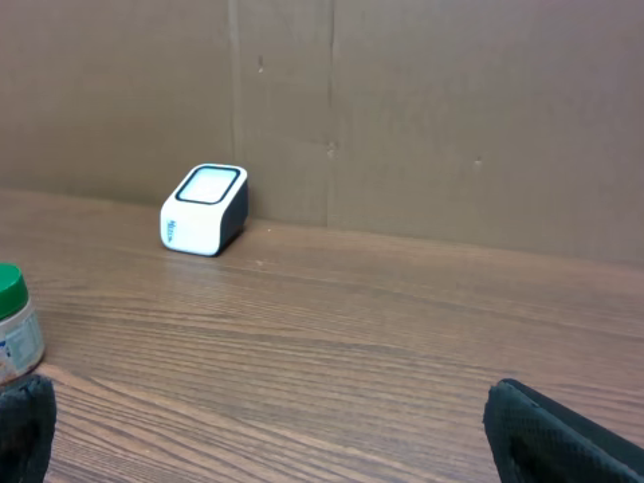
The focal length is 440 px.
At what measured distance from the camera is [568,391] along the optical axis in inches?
14.53

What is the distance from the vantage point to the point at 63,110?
28.61 inches

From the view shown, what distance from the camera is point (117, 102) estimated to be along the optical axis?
2.240ft

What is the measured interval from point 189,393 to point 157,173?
0.474m

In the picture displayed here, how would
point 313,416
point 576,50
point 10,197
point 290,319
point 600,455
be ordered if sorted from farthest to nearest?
1. point 10,197
2. point 576,50
3. point 290,319
4. point 313,416
5. point 600,455

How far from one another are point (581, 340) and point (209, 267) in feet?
1.317

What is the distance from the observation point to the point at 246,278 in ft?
1.685

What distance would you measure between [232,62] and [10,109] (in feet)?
1.636

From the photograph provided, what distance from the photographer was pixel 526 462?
87 millimetres

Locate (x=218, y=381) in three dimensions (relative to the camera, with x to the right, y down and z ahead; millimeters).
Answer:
(-87, 117, 357)

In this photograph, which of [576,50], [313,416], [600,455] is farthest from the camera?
[576,50]

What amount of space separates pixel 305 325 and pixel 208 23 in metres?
0.438

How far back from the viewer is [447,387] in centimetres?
36.6

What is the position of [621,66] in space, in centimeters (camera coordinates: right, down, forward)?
(32.2, -18.9, 49.9)

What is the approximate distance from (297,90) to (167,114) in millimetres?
221

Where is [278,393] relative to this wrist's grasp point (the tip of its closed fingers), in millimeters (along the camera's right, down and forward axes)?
(-26, 88, 254)

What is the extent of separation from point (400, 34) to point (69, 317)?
49.7 centimetres

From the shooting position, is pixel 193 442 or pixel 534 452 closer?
pixel 534 452

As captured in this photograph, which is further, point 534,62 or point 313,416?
point 534,62

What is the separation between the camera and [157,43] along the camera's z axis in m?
0.620

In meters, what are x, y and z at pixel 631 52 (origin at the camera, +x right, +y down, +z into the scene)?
(0.327, -0.201, 0.492)

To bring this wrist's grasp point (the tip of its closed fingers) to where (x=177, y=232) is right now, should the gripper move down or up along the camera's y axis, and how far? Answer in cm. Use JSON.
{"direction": "up", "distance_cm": 4.6}

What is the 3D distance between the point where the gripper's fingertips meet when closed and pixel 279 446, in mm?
237

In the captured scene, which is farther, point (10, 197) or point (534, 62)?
point (10, 197)

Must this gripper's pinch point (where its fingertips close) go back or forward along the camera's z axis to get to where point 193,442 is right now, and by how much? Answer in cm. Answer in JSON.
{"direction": "forward", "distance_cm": 20.7}

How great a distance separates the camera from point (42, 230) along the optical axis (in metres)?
0.622

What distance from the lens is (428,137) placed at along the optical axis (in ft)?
1.895
